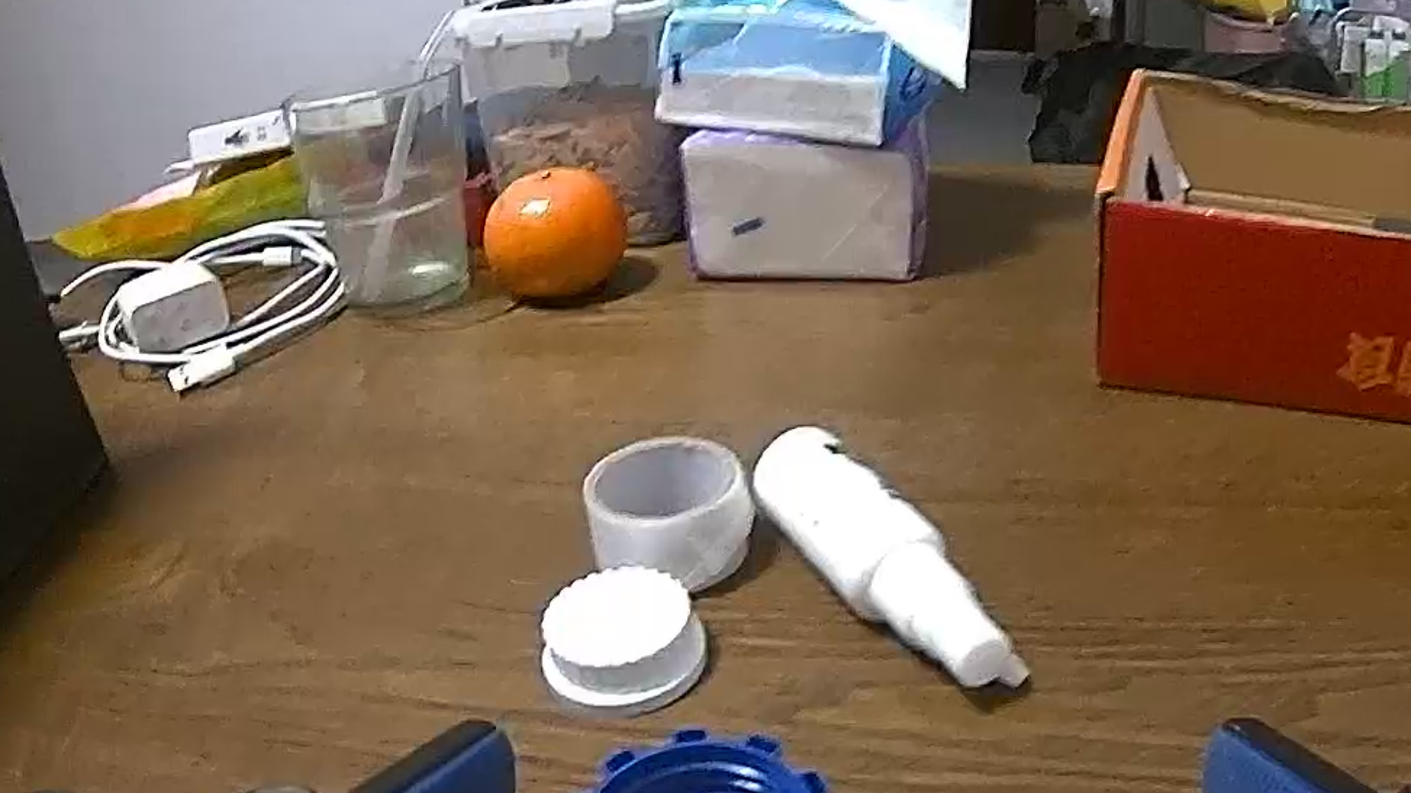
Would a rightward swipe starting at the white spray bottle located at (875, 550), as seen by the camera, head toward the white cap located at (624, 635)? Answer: no
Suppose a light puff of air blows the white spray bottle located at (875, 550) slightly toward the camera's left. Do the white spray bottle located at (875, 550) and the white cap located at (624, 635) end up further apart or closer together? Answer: closer together
